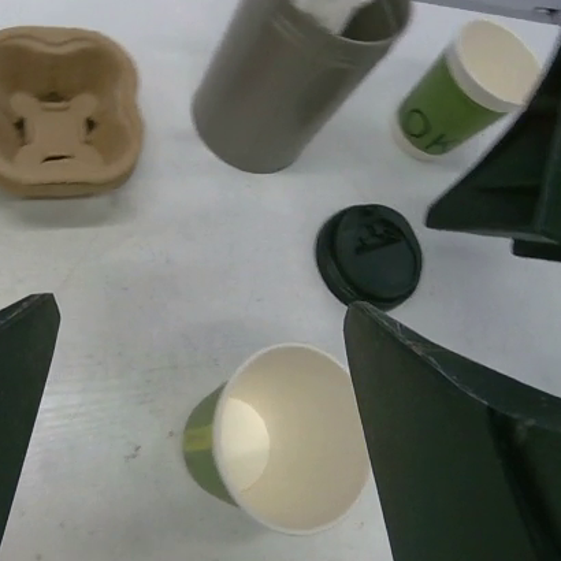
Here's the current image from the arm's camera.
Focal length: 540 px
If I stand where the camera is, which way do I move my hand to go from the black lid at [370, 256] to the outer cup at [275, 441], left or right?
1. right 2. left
2

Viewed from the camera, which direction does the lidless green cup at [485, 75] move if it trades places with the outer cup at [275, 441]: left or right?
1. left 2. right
1

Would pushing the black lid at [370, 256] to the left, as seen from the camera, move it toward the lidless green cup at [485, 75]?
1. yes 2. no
2

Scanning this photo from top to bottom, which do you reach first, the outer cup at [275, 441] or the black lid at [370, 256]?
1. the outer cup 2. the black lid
2

